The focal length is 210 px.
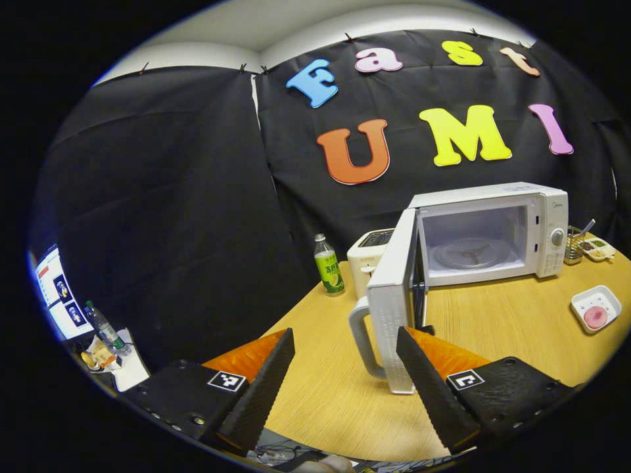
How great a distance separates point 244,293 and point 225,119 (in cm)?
84.9

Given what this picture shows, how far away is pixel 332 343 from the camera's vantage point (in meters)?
0.368

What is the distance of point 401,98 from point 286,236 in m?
0.837

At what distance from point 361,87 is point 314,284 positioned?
3.489 ft

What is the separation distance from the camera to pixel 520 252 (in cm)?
31.8

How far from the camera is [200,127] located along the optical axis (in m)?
0.674

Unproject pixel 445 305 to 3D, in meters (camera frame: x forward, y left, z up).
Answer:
(0.361, -0.269, -0.170)

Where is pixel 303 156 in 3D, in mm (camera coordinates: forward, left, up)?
(835, 60, 386)

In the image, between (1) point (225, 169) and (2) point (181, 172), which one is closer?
(2) point (181, 172)

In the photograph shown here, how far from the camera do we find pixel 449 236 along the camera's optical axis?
537 mm

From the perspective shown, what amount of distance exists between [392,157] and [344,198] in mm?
264

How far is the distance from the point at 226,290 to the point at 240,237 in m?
0.243

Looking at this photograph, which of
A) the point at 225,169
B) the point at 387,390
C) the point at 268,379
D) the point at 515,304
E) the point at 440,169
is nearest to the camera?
the point at 268,379

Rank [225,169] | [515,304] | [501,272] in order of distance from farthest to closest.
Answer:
[225,169]
[501,272]
[515,304]

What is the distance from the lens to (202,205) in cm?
71.4

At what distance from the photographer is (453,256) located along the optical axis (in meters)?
0.480

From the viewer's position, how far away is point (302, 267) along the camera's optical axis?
97.3 centimetres

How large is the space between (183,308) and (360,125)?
41.70 inches

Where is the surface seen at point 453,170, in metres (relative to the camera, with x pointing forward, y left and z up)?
(0.614, -0.496, 0.284)

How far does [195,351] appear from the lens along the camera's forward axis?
638 millimetres

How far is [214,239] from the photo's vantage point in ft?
2.434

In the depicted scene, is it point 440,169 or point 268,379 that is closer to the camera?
point 268,379

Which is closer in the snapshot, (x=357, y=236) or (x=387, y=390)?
(x=387, y=390)
